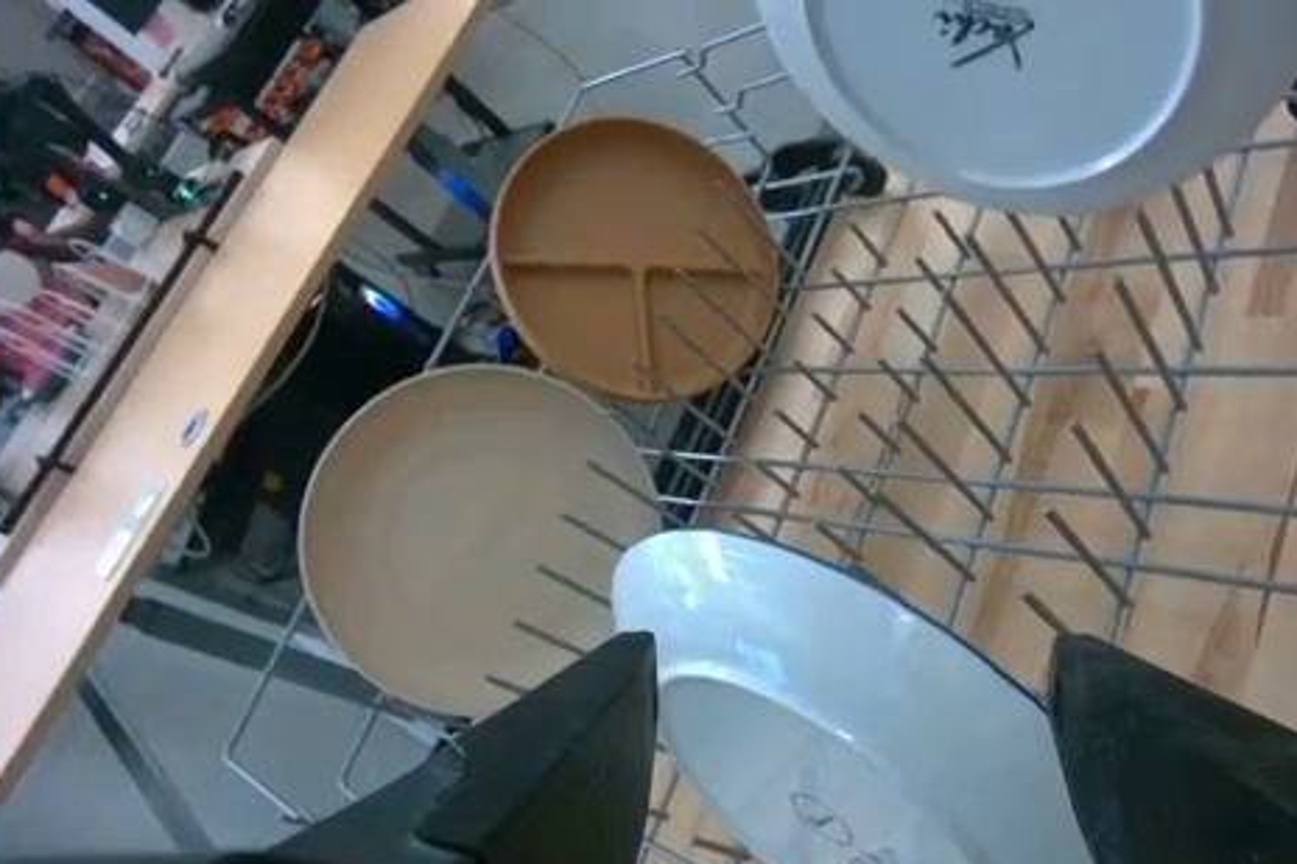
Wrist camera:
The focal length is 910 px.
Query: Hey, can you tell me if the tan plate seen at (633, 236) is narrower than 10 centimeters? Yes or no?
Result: no
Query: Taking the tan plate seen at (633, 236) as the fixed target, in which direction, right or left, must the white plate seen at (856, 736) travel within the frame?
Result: left
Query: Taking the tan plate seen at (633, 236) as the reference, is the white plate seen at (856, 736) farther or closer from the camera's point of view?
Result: closer
